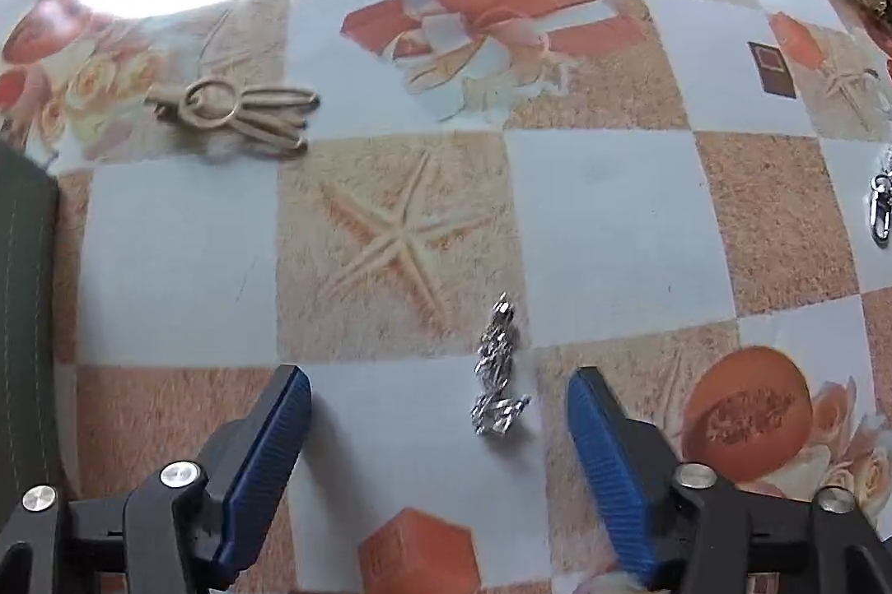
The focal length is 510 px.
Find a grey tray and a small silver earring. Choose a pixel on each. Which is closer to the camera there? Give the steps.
Grey tray: pixel (12, 306), depth ~ 10.2 cm
Small silver earring: pixel (498, 382), depth ~ 12.6 cm
Comparison: 10.2 < 12.6
Answer: grey tray
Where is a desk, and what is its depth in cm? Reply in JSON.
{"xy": [596, 208], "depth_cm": 14.1}
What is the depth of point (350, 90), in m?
0.15
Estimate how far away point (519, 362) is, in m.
0.13
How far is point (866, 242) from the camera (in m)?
0.15
